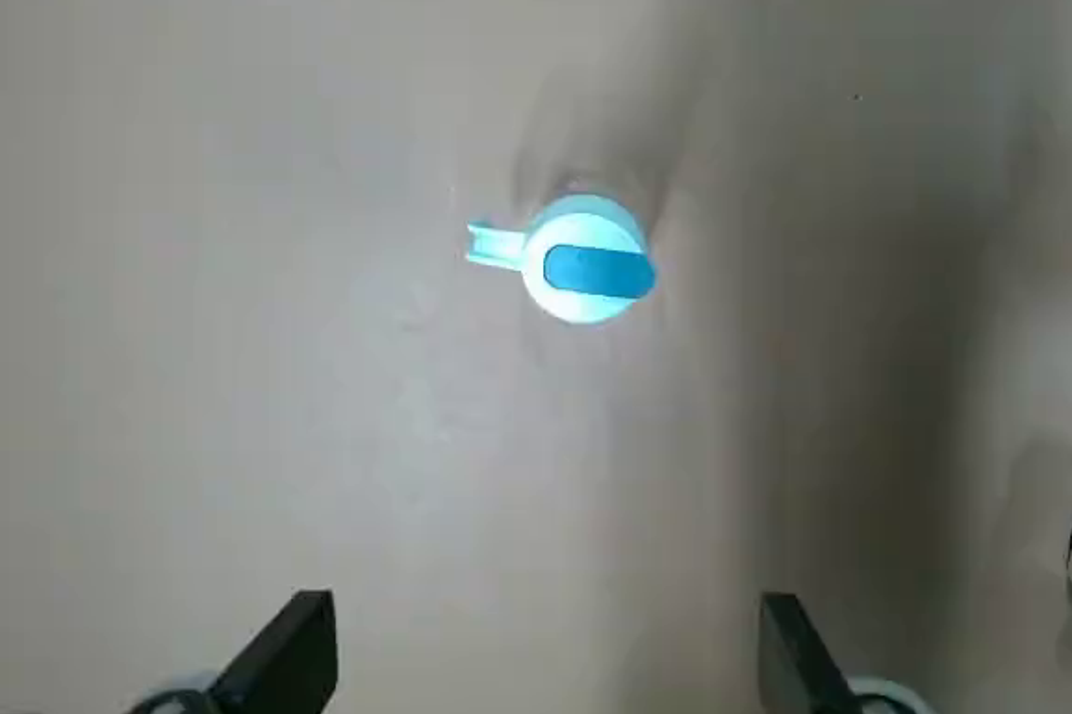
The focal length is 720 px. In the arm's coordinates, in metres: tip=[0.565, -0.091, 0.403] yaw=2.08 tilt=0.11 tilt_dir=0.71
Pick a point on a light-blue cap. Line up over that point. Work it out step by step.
Light-blue cap: at (583, 267)
Spot straight below the gripper: (576, 313)
Error right in the image ≈ 0.006 m
Error up in the image ≈ 0.053 m
Image right, in the arm's axes = (cos(yaw), sin(yaw)) = (cos(2.08), sin(2.08)) = (-0.487, 0.873)
Image up, in the arm's axes = (-sin(yaw), cos(yaw)) = (-0.873, -0.487)
Move = error right * image right + error up * image up = 0.006 * (-0.487, 0.873) + 0.053 * (-0.873, -0.487) = (-0.049, -0.021) m
Target = tip + move = (0.565, -0.091) + (-0.049, -0.021) = (0.516, -0.112) m
Distance to move = sqrt((-0.049)^2 + (-0.021)^2) = 0.053 m
Lined up before moving (within 0.02 m)? 0.053 >= 0.02, so no
